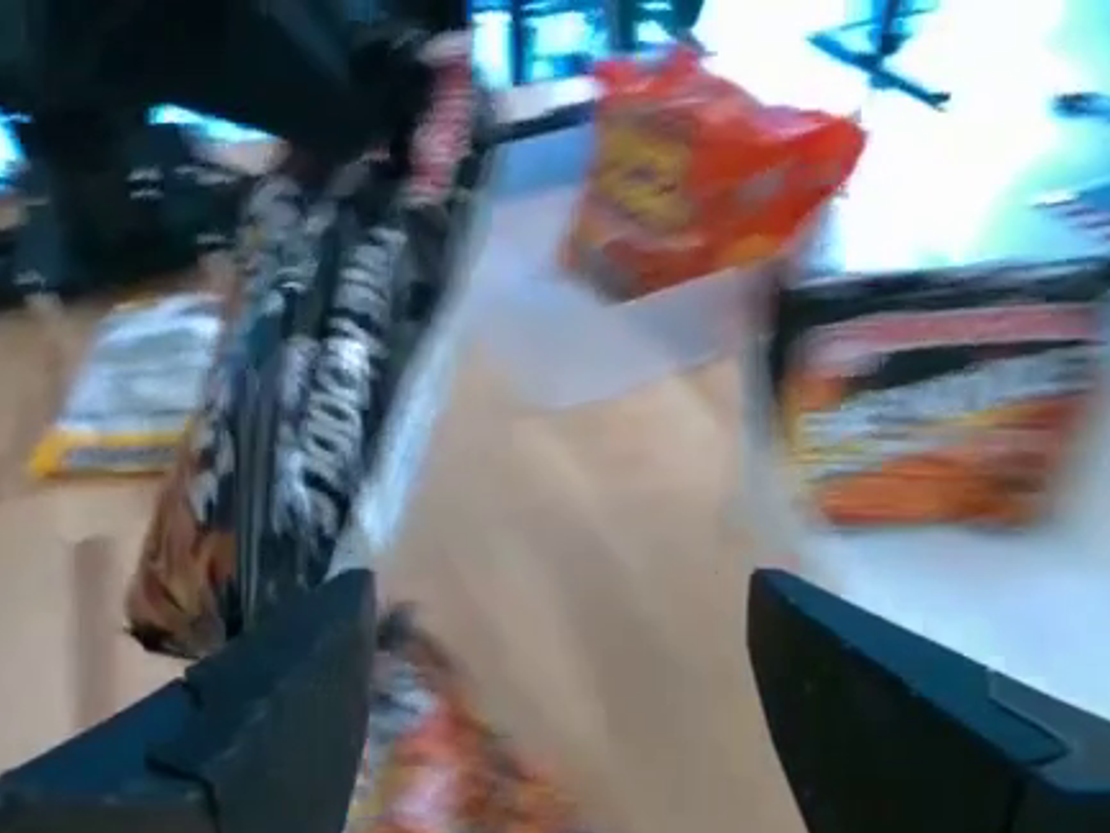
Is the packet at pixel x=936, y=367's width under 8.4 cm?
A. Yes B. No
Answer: B. No
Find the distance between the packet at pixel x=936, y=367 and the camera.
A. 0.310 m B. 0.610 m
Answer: A. 0.310 m
